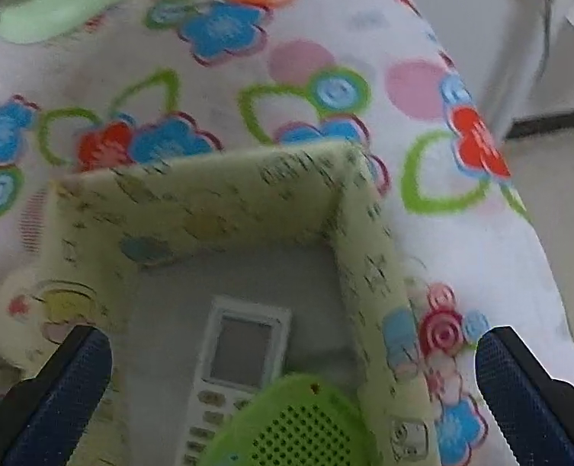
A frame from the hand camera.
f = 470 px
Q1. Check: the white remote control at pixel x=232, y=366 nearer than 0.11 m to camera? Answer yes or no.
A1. No.

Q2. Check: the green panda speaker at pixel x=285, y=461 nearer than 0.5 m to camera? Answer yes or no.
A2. Yes.

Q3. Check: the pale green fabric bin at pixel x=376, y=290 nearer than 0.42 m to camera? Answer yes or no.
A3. Yes.

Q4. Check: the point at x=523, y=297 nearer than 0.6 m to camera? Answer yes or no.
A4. Yes.

